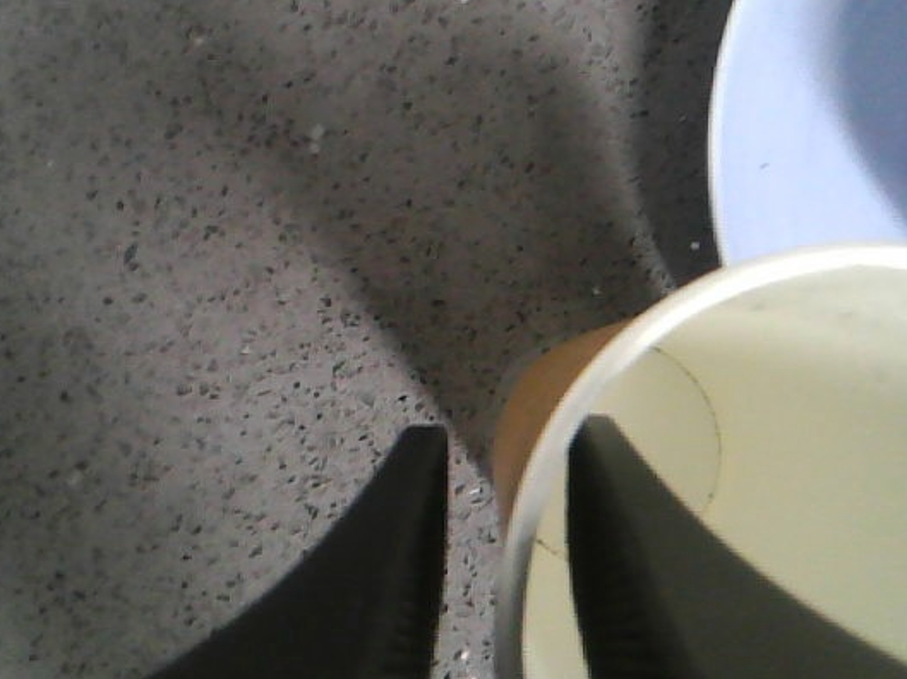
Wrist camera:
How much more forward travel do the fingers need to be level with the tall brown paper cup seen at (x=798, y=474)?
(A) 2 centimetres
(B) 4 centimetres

B

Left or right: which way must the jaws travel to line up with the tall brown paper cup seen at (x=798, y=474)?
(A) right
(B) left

A

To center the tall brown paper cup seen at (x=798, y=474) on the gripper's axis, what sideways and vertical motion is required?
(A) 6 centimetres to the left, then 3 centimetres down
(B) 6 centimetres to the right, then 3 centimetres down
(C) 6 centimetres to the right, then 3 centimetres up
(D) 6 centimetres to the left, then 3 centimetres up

B

